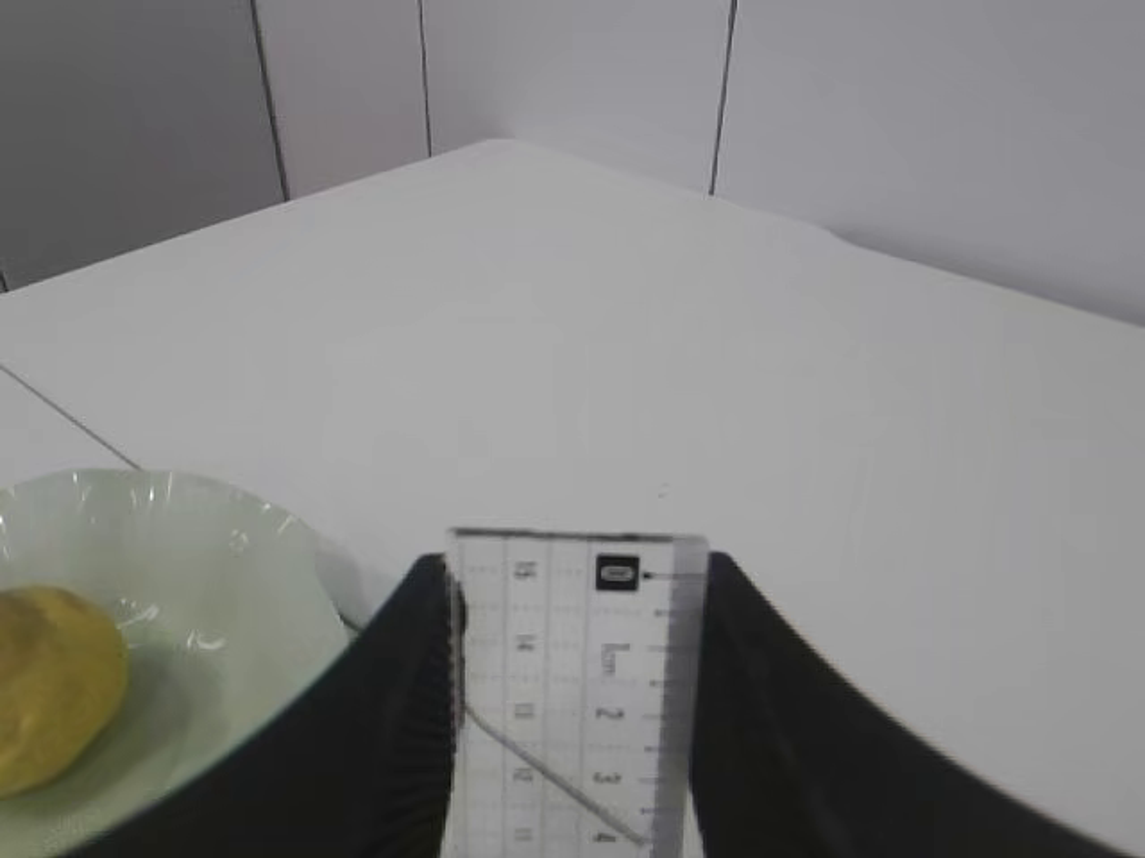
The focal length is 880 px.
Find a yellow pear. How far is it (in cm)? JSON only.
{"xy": [54, 687], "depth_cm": 30.9}
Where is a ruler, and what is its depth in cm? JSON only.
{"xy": [576, 687], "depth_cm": 10.8}
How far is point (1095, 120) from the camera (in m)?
0.654
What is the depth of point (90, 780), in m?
0.329
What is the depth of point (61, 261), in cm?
118.3
